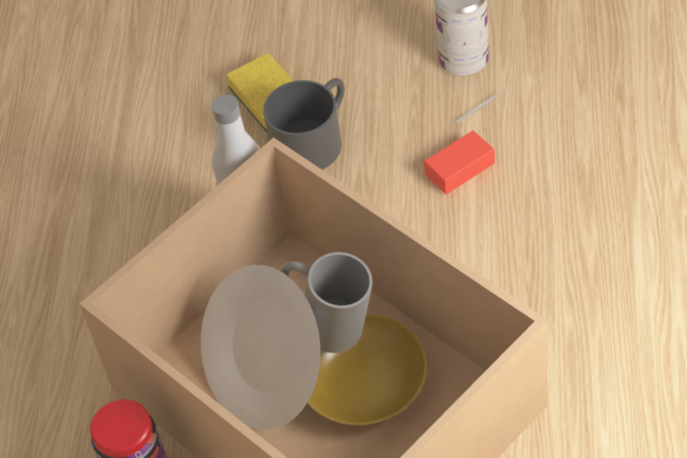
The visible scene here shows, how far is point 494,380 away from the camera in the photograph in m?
1.658

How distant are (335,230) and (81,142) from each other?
422mm

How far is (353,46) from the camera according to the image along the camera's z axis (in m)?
2.186

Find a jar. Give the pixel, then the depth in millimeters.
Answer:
(125, 431), 1696 millimeters

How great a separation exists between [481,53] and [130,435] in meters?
0.726

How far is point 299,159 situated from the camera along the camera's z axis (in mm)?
1849

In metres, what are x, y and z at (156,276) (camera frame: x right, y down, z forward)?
(-0.209, 0.053, 1.821)

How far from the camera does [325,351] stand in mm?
1826

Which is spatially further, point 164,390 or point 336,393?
point 336,393

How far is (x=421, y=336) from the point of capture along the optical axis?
1.887 metres

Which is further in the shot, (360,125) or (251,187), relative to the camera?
(360,125)

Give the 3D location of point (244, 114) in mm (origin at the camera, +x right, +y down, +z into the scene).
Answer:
(-129, -149, 2129)

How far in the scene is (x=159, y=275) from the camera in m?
1.826

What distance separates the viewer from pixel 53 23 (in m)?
2.266

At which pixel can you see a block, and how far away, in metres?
(459, 162), 2.008 metres

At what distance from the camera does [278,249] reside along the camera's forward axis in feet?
6.511

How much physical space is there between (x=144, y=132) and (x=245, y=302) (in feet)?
1.255

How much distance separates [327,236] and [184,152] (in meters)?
0.277

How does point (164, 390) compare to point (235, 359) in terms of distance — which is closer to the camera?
point (164, 390)
